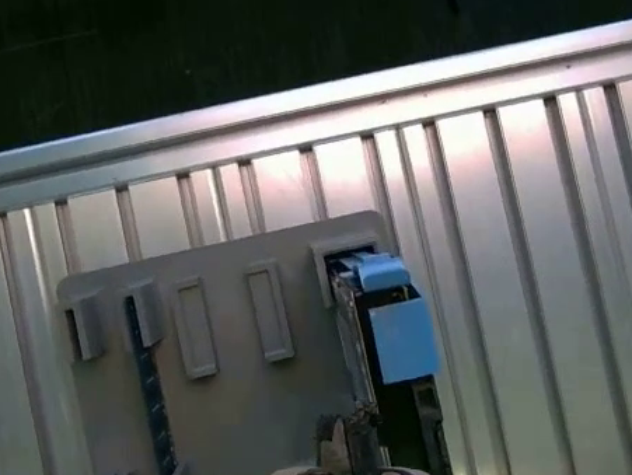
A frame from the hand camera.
**Question:** In this picture, how far from the camera is the slatted metal table located at (x=562, y=216)? [inches]
**Answer:** About 13.9 inches.

**Question:** Which is nearer to the camera, would you say: the holder located at (x=229, y=387) or the disk located at (x=393, y=339)?
**Answer:** The disk.

**Question:** 19 inches — is the thin dark-blue strip located at (x=149, y=397) closer than that to the camera? Write 1 for yes and 0 for no.
**Answer:** 1

**Question:** How far does the point at (x=94, y=44) lie from the point of view of this shot? [inches]
**Answer:** About 44.6 inches.

**Question:** Could you check which is nearer to the camera, the point at (x=301, y=6) or the point at (x=240, y=135)?
**Answer:** The point at (x=240, y=135).

